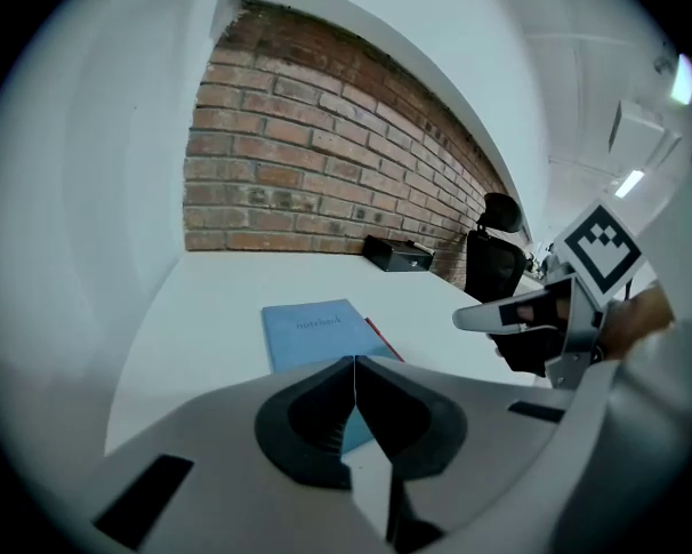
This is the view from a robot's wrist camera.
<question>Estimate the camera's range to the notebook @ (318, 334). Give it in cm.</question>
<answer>23.1</answer>
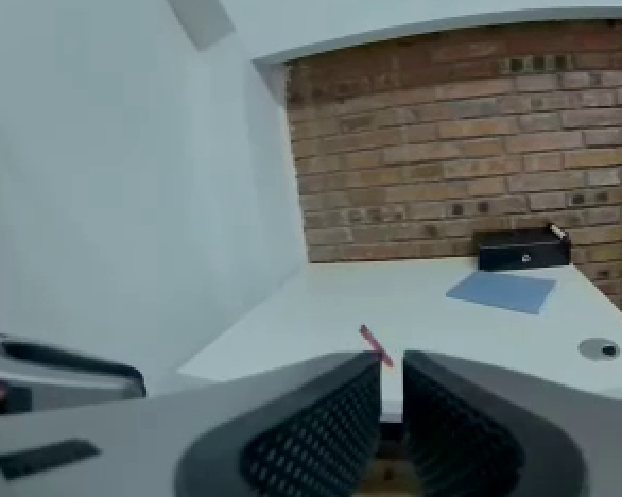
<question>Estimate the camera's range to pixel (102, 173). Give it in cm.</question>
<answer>66.2</answer>
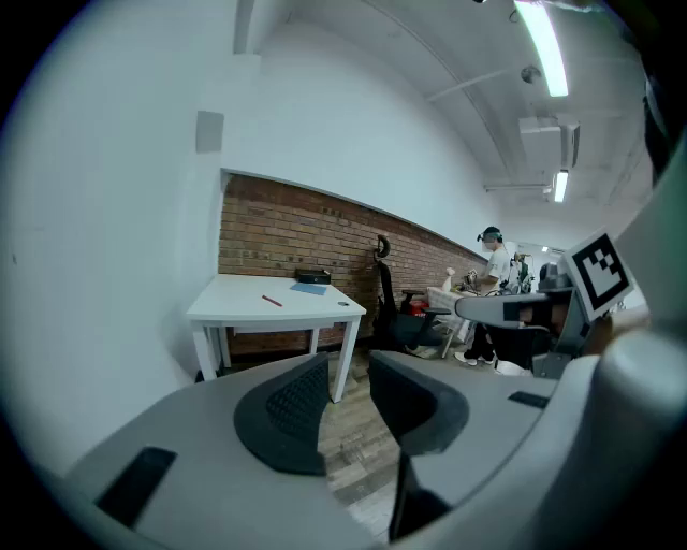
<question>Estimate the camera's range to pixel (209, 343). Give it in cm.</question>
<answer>57.1</answer>
